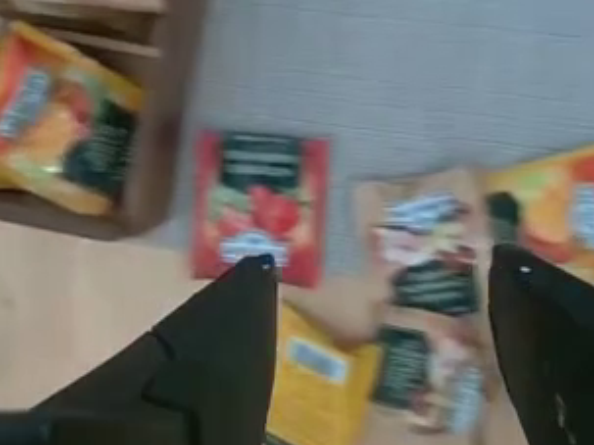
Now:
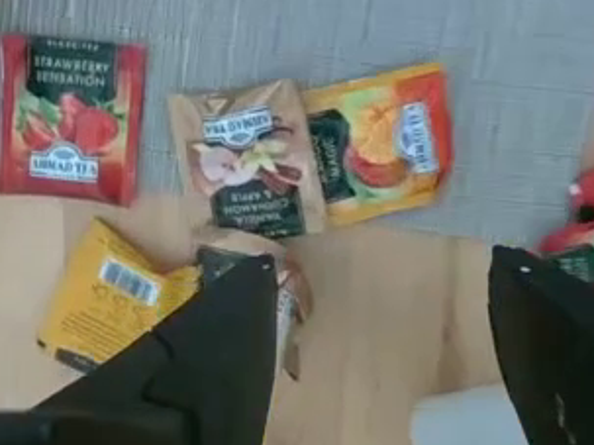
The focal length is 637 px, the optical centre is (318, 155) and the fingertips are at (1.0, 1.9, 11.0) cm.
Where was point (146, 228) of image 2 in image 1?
[329, 308]
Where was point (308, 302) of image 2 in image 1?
[489, 378]
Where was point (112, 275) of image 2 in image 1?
[299, 354]
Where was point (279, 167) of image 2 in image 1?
[456, 247]
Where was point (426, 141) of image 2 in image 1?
out of view
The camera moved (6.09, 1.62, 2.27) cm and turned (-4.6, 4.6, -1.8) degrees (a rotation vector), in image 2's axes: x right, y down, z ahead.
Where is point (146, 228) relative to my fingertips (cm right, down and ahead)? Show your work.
Same point in image 1: (329, 308)
Lens distortion: small
Without the rotation = (329, 308) rotated by (4.6, -4.6, 1.8) degrees = (274, 255)
Disparity in x = 274 - 146 = 128 px
Pixels from centre = 274 - 318 = -44 px
Depth = (focal length × move right - pixels from centre × move ahead) / disparity = (637 × 6.09 - (-44) × 2.27) / 128 = (3879.33 - (-99.88)) / 128 = 3979.21 / 128 = 31.1 cm
Right of the camera = (x - centre x) × depth / focal length = (146 - 318) × 31.1 / 637 = -8.4 cm
Down from the camera = (y - centre y) × depth / focal length = (228 - 155) × 31.1 / 637 = 3.6 cm
Offset = (right, down, depth) - fingertips = (-8.4, 3.6, 31.1) - (1.0, 1.9, 11.0) = (-9.4, 1.7, 20.1) cm
Would closing now pinch that exact spot? no
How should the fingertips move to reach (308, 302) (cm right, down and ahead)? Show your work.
Same point in image 1: (489, 378)
Lens distortion: small
Without the rotation = (489, 378) rotated by (4.6, -4.6, 1.8) degrees = (426, 323)
Disparity in x = 426 - 308 = 118 px
Pixels from centre = 426 - 318 = 108 px
Depth = (focal length × move right - pixels from centre × move ahead) / disparity = (637 × 6.09 - 108 × 2.27) / 118 = (3879.33 - 245.16) / 118 = 3634.17 / 118 = 30.8 cm
Right of the camera = (x - centre x) × depth / focal length = (308 - 318) × 30.8 / 637 = -0.5 cm
Down from the camera = (y - centre y) × depth / focal length = (302 - 155) × 30.8 / 637 = 7.1 cm
Offset = (right, down, depth) - fingertips = (-0.5, 7.1, 30.8) - (1.0, 1.9, 11.0) = (-1.5, 5.2, 19.8) cm
Would closing now pinch that exact spot? no
